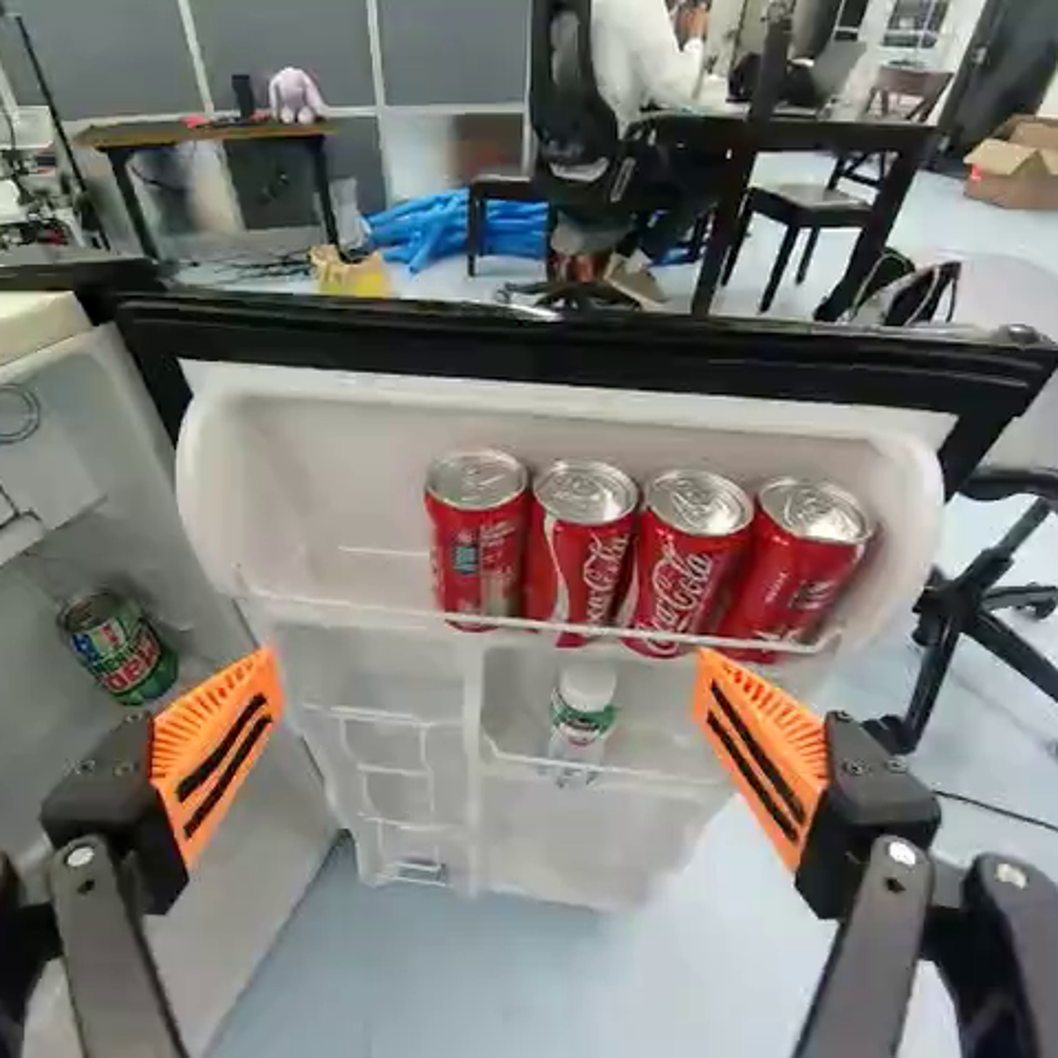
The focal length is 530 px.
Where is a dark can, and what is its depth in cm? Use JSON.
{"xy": [814, 527], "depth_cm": 25.5}
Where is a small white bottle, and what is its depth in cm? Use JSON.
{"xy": [585, 715], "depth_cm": 38.9}
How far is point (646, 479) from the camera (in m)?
0.300
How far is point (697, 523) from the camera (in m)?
0.257
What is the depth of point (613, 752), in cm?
43.1
